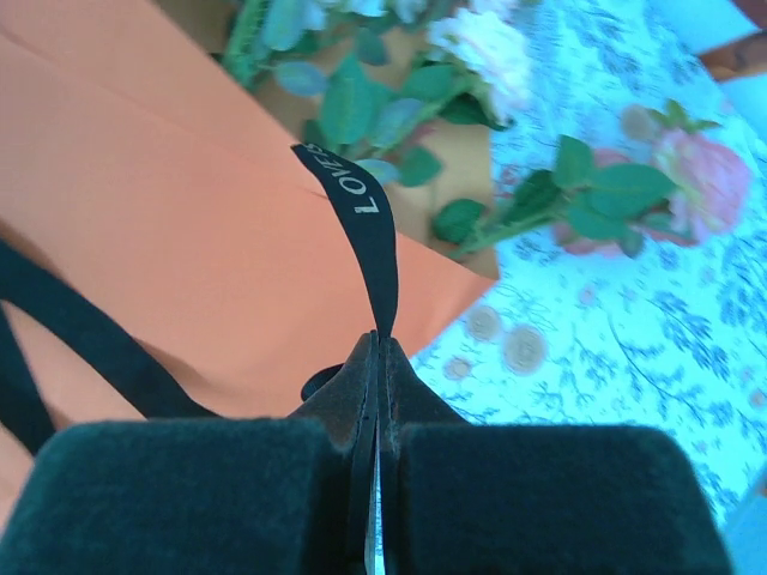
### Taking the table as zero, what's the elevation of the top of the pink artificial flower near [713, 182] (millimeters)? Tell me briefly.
Its top is 91 mm up.

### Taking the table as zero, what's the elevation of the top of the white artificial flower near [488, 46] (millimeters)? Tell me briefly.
It reaches 55 mm.

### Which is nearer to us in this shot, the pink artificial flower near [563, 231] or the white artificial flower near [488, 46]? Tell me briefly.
The white artificial flower is closer.

